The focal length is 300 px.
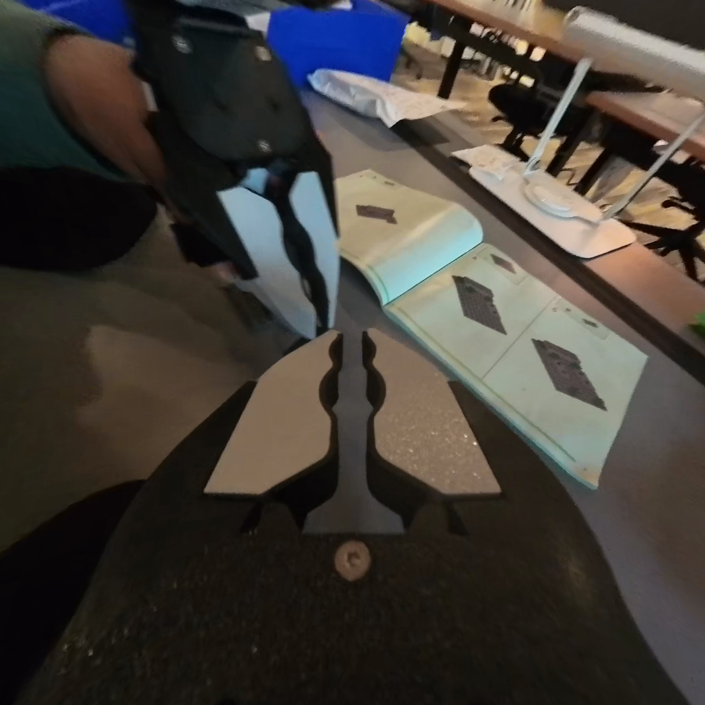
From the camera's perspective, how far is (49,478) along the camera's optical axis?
0.153m

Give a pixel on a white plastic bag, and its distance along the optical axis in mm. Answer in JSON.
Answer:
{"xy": [362, 95], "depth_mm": 473}

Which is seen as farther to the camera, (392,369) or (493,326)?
(493,326)

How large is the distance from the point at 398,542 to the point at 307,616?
18mm

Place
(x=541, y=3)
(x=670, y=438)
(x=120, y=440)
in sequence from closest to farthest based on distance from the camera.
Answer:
(x=120, y=440)
(x=670, y=438)
(x=541, y=3)

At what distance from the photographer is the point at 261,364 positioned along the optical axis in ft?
0.693

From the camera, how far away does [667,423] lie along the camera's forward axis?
245 millimetres

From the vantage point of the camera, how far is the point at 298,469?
0.068m

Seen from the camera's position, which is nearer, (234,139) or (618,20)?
(234,139)

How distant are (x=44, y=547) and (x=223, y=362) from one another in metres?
0.118

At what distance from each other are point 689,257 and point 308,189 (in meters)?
2.483

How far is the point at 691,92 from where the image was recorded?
28.9 centimetres

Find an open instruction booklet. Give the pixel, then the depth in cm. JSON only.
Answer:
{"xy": [419, 244], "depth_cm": 29.0}

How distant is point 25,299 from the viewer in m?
0.207

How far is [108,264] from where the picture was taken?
23.8cm

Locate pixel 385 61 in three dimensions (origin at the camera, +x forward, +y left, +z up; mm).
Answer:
(595, -66, 586)

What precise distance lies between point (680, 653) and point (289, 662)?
24.9 centimetres

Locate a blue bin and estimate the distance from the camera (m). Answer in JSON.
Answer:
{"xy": [335, 42], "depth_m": 0.523}

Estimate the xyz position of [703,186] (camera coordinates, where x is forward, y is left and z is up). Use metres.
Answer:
(1.187, -1.409, 0.667)

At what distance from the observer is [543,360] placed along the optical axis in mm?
259
